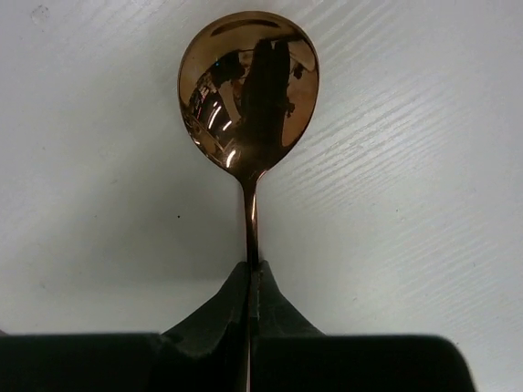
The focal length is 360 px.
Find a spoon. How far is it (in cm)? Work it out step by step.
Location: (249, 77)
Endpoints: (182, 113), (288, 151)
Span in the image = √((288 - 182)² + (151 - 113)²) = 113 px
Real span ≈ 3.6 cm
Distance = focal length × real span / span in the image = 360 × 3.6 / 113 = 11.5 cm
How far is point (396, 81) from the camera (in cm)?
12.4
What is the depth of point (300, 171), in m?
0.14
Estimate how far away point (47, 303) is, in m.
0.15
